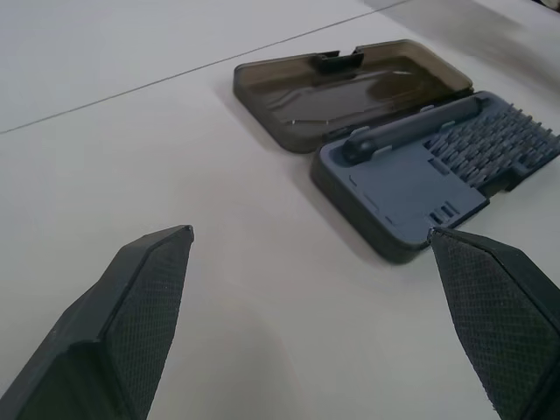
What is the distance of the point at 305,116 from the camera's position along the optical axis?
0.228 m

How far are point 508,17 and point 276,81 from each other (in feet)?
1.517

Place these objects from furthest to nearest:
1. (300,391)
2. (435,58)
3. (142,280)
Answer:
(435,58) > (300,391) > (142,280)

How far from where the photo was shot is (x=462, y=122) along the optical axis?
9.49 inches

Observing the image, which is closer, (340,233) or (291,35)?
(340,233)

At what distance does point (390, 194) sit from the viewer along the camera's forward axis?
0.185 metres

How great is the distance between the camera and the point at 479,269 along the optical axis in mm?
77

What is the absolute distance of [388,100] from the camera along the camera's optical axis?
0.268 meters

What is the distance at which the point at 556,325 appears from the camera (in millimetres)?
56

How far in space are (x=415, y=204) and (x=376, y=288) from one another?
2.00 inches

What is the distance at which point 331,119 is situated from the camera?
0.765ft

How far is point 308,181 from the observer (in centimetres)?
20.6

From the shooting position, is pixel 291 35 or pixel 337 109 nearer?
pixel 337 109

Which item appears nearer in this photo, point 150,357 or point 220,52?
point 150,357

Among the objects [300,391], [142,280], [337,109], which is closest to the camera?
[142,280]

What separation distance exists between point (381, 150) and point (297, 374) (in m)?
0.131

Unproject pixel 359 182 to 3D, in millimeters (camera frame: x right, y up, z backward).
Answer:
(43, 16, -186)

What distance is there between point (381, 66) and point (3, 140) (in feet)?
0.914

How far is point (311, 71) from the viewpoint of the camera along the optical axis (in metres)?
0.271

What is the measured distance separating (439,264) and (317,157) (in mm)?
113

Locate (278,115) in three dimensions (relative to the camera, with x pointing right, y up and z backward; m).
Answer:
(-0.001, 0.062, -0.223)

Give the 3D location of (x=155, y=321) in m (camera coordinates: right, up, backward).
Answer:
(-0.027, -0.024, -0.073)
